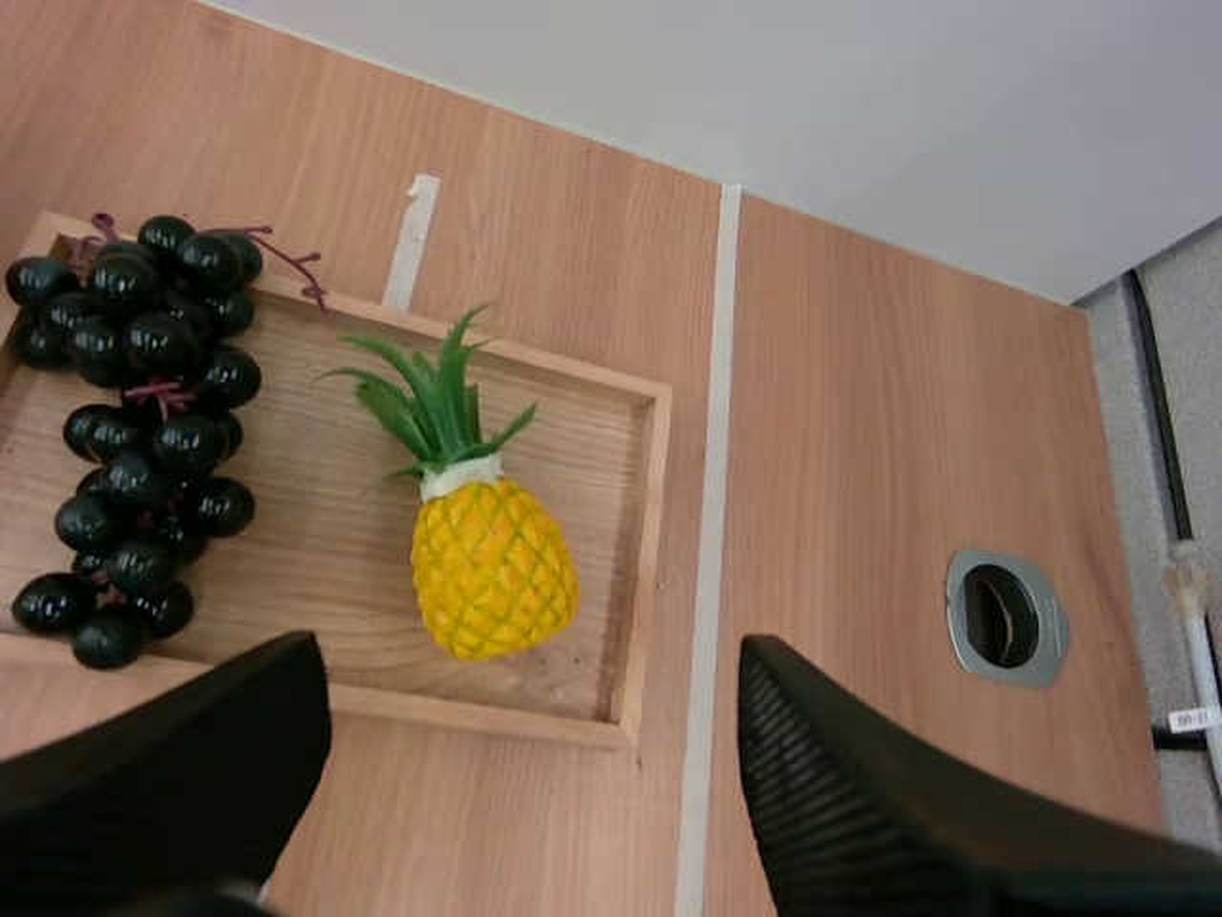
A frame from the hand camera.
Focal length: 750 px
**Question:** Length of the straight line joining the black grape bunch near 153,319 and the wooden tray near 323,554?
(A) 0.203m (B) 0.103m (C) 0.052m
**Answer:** (B) 0.103m

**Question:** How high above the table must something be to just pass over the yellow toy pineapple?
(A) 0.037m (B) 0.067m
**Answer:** (B) 0.067m

